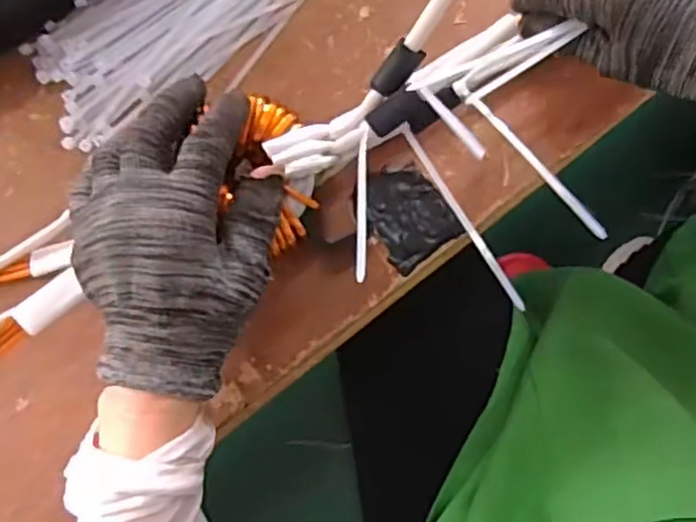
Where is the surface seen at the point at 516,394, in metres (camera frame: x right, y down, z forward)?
(0.128, 0.099, 0.493)

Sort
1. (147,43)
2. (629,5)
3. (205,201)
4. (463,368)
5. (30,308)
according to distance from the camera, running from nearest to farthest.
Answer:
1. (629,5)
2. (205,201)
3. (30,308)
4. (147,43)
5. (463,368)

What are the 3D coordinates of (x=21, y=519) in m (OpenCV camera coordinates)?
(-0.182, 0.145, 0.430)

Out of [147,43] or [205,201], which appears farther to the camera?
[147,43]

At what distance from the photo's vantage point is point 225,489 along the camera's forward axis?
1192 millimetres

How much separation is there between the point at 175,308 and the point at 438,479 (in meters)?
0.27

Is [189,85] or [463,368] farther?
[463,368]

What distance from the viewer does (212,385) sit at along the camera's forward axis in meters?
0.34

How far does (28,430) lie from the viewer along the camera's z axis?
1.407 feet

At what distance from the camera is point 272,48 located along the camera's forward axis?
41.6 centimetres

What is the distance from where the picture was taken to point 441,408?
1.640 ft

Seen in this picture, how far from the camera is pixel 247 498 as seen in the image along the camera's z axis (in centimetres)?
120.0

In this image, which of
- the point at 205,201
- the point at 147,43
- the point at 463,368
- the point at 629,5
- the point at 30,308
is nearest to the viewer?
the point at 629,5

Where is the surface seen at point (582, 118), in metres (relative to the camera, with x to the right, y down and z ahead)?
(0.143, -0.087, 0.379)

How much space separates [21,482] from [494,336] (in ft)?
1.03

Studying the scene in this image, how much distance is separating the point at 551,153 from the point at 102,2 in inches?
11.45

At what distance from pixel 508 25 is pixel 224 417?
0.899 feet

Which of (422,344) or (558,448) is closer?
(558,448)

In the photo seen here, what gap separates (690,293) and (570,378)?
0.18 meters

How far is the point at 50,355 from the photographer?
0.43 m

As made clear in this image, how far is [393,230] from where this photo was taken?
39.6 cm

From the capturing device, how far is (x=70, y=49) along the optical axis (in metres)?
0.42

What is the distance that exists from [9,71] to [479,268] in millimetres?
334
